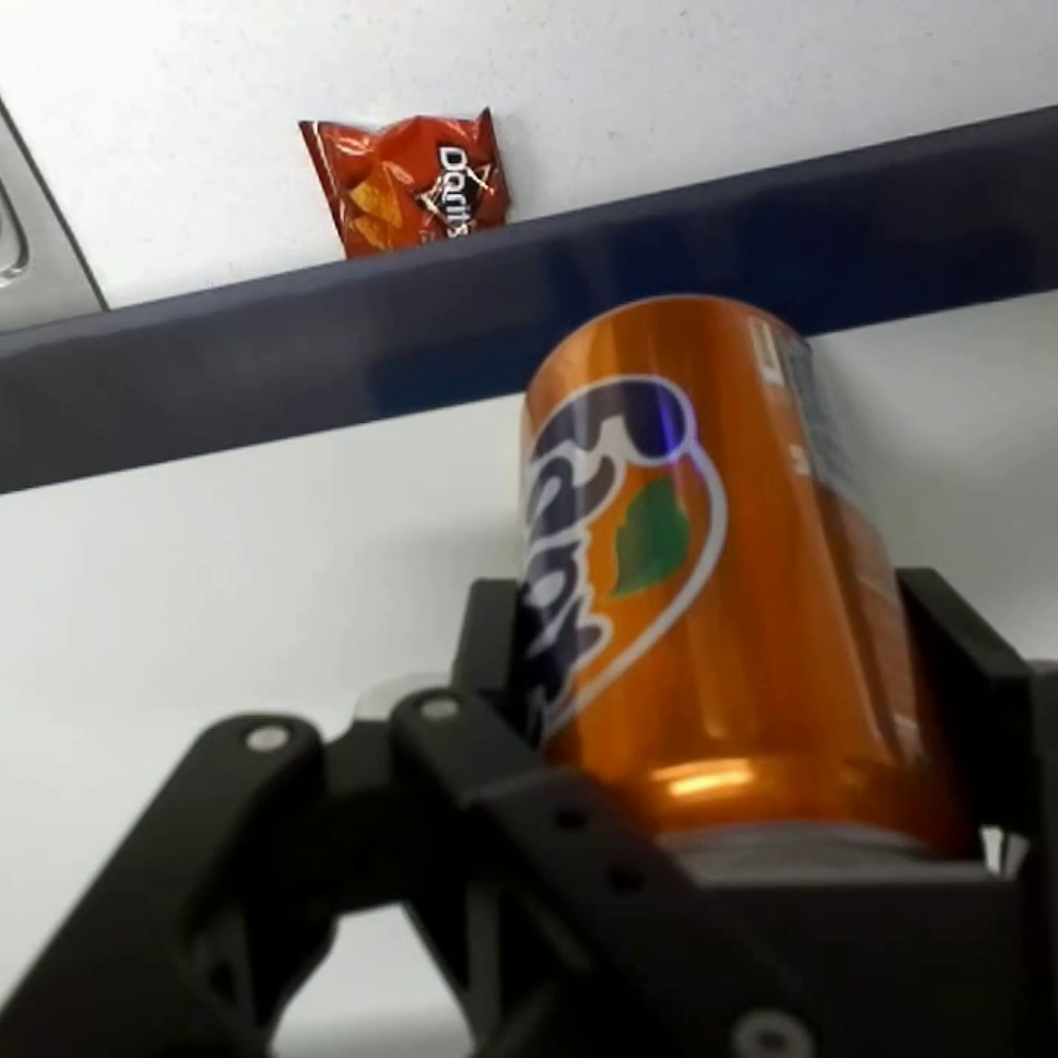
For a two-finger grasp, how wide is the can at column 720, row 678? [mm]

roughly 52 millimeters

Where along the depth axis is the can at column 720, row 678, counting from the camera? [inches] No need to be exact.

roughly 5 inches

